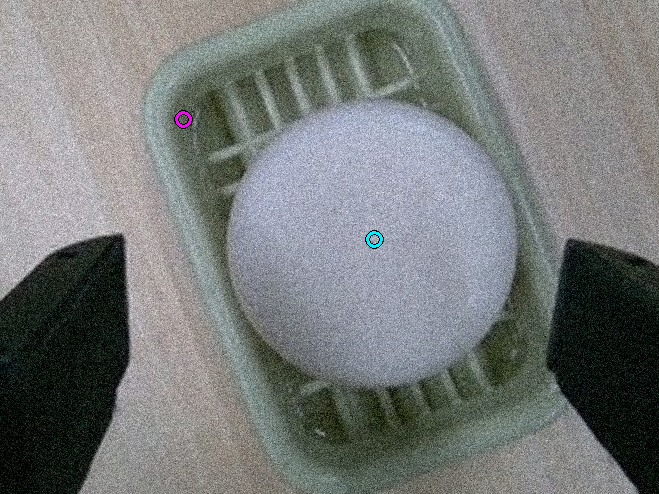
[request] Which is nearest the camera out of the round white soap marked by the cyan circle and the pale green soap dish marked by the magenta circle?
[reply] The round white soap.
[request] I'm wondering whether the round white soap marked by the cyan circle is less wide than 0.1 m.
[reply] Yes.
